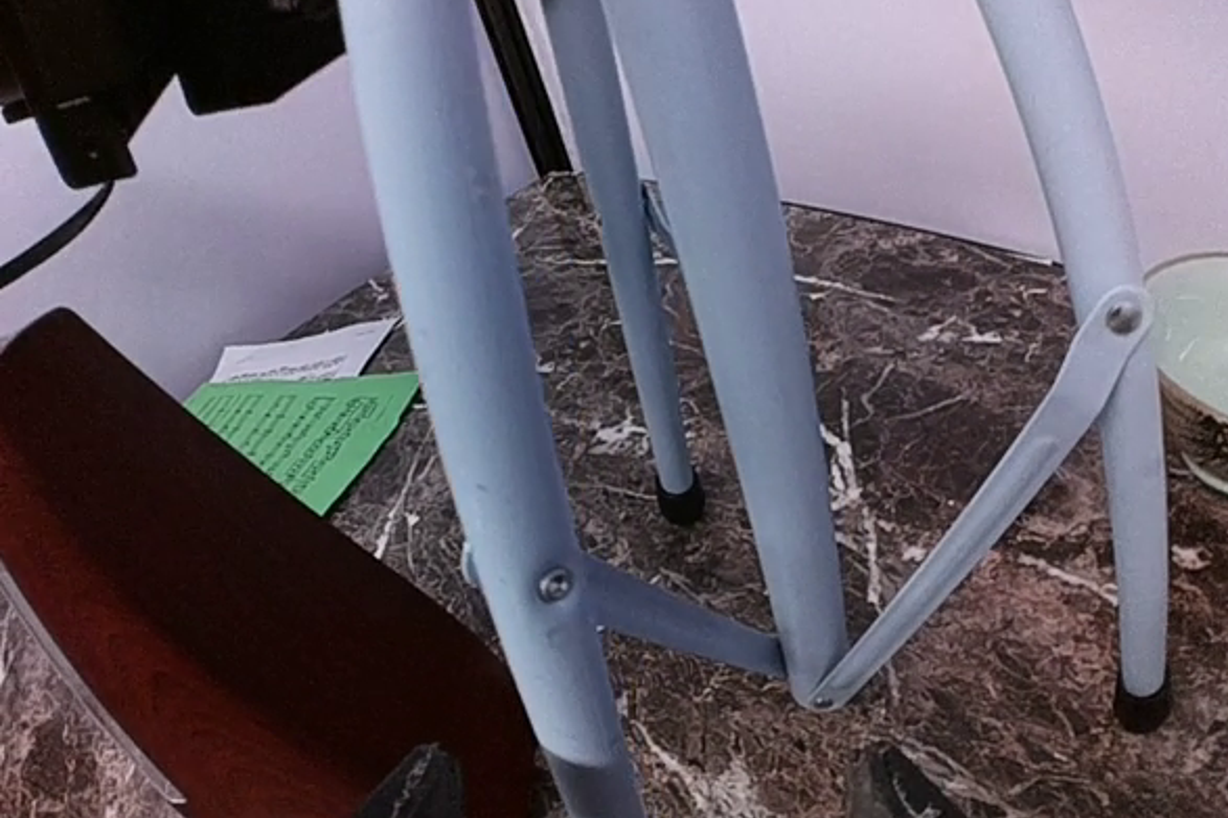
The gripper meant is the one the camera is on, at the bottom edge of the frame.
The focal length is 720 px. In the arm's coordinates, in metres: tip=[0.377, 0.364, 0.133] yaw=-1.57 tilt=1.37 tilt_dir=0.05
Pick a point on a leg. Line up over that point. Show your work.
Leg: pixel (452, 331)
Going straight down, the gripper lands: below the image
Gap right in the image ≈ -0.005 m
Gap up in the image ≈ 0.020 m
Image right, in the arm's axes = (cos(yaw), sin(yaw)) = (cos(-1.57), sin(-1.57)) = (0.001, -1.000)
Image up, in the arm's axes = (-sin(yaw), cos(yaw)) = (1.000, 0.001)
Move = gap right × image right + gap up × image up = -0.005 × (0.001, -1.000) + 0.020 × (1.000, 0.001) = (0.020, 0.005) m
Target = tip + move = (0.377, 0.364) + (0.020, 0.005) = (0.397, 0.369) m
Distance to move = √(0.020² + 0.005²) = 0.021 m
Lined up already (within 0.02 m)? 0.021 ≥ 0.02, so no
